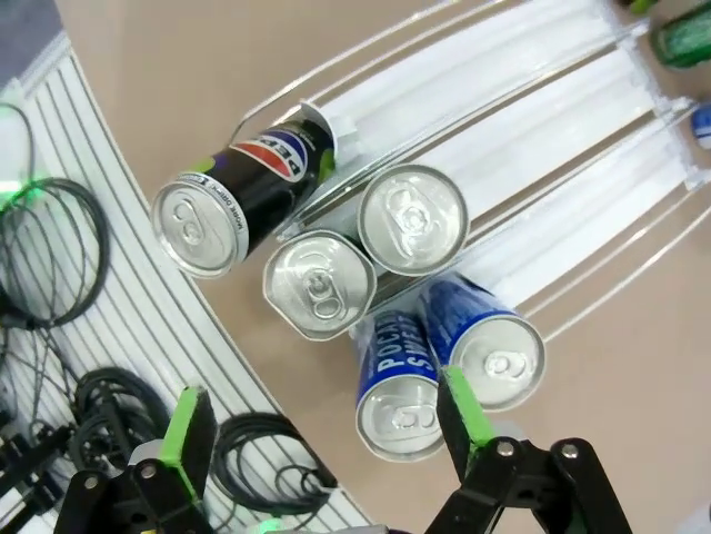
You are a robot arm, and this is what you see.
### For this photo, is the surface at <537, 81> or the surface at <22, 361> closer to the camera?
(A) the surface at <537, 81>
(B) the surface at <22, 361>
A

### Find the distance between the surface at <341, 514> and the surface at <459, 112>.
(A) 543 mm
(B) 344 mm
A

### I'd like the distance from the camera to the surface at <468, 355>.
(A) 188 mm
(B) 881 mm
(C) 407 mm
A

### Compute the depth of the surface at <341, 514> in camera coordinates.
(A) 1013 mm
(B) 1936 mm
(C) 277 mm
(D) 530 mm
D

